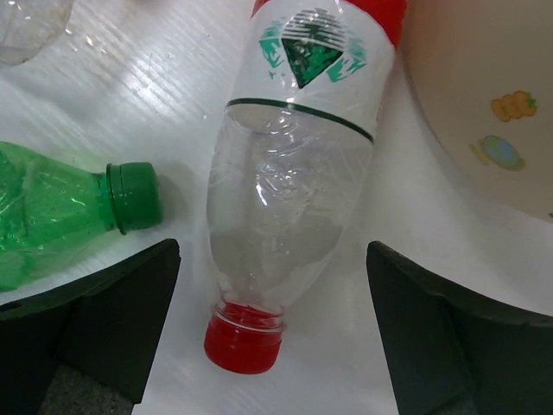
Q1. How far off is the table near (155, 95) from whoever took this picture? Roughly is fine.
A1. 17 centimeters

